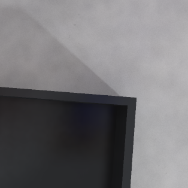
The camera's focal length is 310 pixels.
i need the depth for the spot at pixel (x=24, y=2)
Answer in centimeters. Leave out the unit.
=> 29.4
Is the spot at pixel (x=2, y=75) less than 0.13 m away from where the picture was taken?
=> No.
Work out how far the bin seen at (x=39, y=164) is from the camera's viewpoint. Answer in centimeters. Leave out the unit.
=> 28.6
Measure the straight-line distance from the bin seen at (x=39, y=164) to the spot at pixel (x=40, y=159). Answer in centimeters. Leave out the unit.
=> 0.5
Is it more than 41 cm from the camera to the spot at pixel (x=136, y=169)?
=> No.
